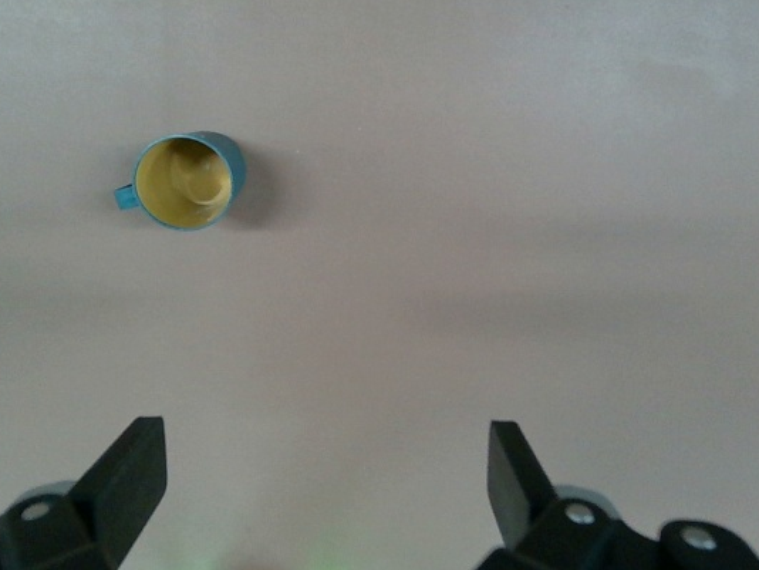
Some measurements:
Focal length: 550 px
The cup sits 43.7 cm from the gripper's fingertips.
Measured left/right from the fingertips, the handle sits 19.6 cm to the left.
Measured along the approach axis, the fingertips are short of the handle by 32.2 cm.
